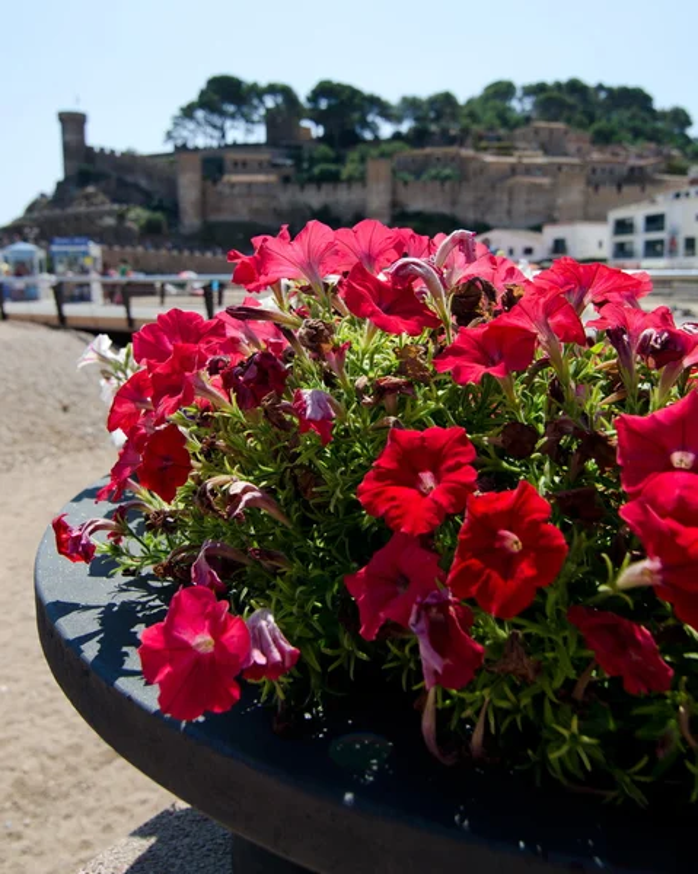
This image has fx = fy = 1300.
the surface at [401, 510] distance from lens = 68.6 cm
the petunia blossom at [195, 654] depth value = 68.7 cm
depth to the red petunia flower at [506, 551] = 68.5 cm
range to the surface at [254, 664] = 68.8 cm
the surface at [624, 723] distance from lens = 68.7 cm
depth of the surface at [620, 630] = 68.5 cm
